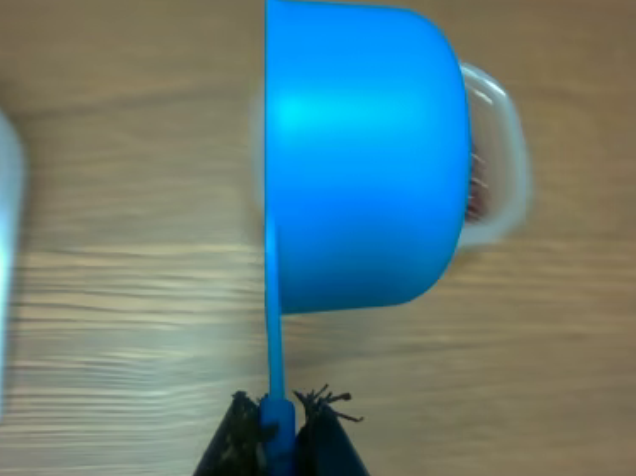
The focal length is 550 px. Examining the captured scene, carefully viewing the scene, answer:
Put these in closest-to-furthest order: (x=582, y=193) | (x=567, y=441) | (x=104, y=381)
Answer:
(x=104, y=381) → (x=567, y=441) → (x=582, y=193)

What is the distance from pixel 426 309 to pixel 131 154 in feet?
0.747

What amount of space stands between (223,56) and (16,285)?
214 millimetres

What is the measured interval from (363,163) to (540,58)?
414mm

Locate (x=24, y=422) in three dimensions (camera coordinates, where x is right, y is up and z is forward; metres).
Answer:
(-0.175, -0.110, 0.321)

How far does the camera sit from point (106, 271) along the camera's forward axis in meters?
0.351

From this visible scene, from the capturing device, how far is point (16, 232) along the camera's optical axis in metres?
0.336

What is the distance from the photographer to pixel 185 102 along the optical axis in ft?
1.281

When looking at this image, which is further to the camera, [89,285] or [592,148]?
[592,148]

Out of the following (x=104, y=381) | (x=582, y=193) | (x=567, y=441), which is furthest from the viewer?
(x=582, y=193)

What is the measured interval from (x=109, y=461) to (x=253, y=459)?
11.71 inches

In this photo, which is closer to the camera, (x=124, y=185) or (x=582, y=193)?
(x=124, y=185)

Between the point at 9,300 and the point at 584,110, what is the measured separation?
1.430 feet

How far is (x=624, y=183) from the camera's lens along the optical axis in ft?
1.397

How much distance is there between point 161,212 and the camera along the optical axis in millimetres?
367

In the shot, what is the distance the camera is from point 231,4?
41.8 cm

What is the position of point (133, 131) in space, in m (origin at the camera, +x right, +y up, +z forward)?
(-0.130, 0.075, 0.379)

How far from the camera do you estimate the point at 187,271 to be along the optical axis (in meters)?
0.359

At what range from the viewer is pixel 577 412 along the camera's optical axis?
0.373 metres

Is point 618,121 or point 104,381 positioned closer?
point 104,381

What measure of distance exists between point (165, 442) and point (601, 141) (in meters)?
0.385

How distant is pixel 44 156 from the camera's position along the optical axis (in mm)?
365

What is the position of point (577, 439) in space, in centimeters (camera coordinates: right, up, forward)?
(17.0, -13.2, 36.8)
